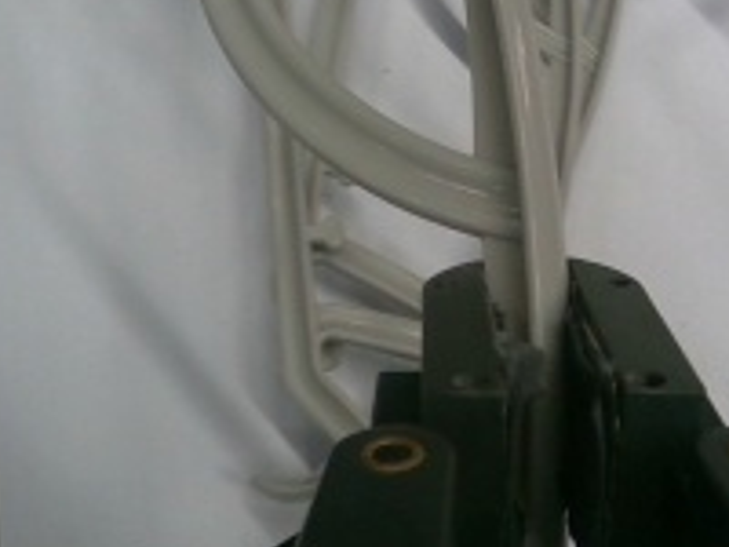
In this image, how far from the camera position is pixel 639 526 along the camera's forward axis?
77mm

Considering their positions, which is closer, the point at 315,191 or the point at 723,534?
the point at 723,534

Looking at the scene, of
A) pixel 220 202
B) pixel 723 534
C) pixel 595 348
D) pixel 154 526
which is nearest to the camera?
pixel 723 534

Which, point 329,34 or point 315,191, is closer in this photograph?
point 315,191

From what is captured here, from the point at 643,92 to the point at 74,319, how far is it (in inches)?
7.68

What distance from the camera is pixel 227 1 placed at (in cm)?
14.2

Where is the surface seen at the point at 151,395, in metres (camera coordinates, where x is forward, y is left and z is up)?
(0.227, 0.059, -0.034)

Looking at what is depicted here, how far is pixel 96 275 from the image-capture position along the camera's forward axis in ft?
0.780

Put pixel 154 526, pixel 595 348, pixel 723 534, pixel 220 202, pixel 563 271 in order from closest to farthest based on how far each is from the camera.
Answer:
pixel 723 534 < pixel 595 348 < pixel 563 271 < pixel 154 526 < pixel 220 202

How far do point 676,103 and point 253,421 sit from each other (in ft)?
0.573

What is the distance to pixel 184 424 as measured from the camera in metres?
0.225

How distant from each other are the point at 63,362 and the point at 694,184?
0.203m

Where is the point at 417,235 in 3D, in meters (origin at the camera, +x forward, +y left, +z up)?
(0.245, -0.017, 0.012)

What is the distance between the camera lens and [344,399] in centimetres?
20.1

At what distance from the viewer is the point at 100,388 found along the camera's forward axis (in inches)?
8.97

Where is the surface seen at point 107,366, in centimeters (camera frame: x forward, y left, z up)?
(23.0, 7.1, -2.6)

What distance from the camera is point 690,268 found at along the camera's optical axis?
0.807 ft

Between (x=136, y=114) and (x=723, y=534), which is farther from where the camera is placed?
(x=136, y=114)

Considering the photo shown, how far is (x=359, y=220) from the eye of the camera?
0.807 feet

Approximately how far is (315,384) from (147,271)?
0.224 ft

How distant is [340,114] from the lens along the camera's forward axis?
0.441ft

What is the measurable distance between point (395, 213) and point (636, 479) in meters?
0.176
